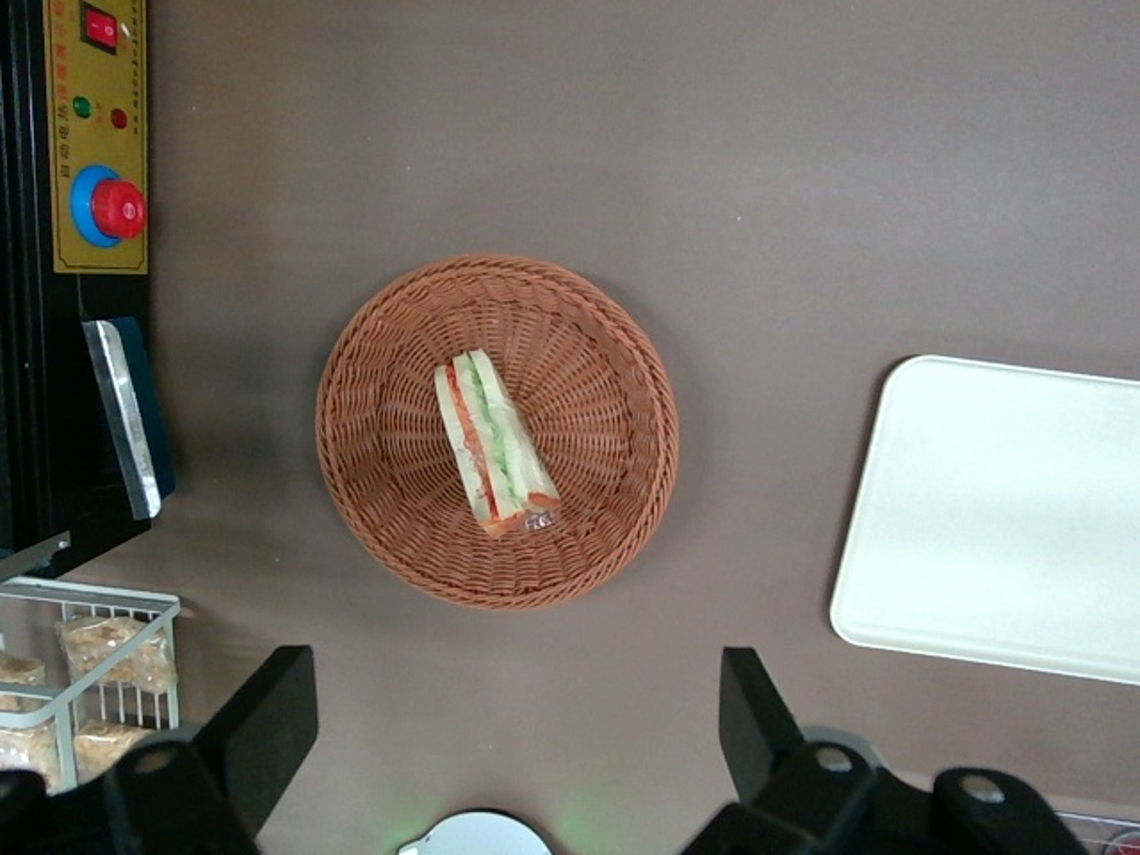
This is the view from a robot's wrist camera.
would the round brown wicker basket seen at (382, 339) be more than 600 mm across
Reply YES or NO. NO.
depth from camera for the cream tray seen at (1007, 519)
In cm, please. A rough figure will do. 59 cm.
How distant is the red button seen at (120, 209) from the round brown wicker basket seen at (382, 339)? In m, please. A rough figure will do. 0.21 m.
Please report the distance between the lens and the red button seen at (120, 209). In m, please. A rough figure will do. 0.50 m.
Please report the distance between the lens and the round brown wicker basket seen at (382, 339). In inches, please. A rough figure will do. 22 in.
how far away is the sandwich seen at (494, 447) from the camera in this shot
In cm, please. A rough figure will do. 51 cm.
